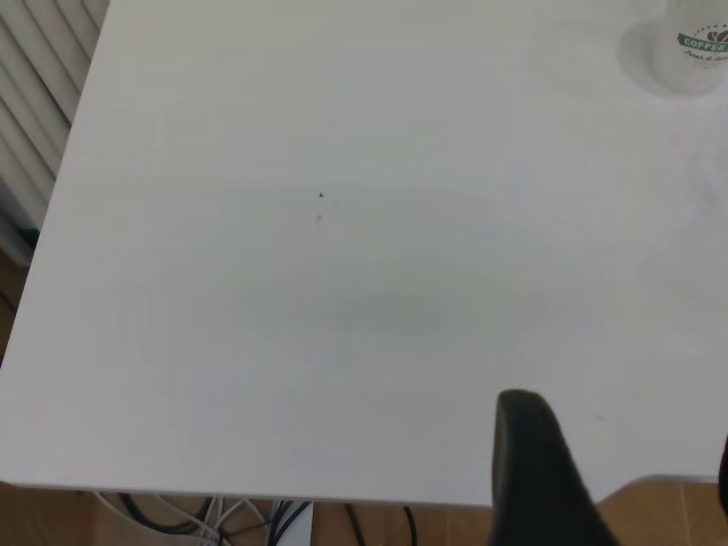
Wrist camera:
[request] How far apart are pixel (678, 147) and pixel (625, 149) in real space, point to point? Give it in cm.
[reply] Pixel (625, 149) lies at a distance from pixel (678, 147) of about 4.2 cm.
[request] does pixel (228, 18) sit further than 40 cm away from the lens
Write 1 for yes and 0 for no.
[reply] 1
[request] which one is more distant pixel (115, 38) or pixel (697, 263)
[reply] Between pixel (115, 38) and pixel (697, 263), the greater distance from the camera belongs to pixel (115, 38).
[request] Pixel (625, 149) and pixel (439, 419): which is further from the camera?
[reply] From the camera's viewpoint, the farther of pixel (625, 149) and pixel (439, 419) is pixel (625, 149).
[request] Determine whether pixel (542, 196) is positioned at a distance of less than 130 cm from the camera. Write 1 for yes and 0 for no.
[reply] 1
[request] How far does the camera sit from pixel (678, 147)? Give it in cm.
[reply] The distance from the camera to pixel (678, 147) comes out to 56.4 cm.
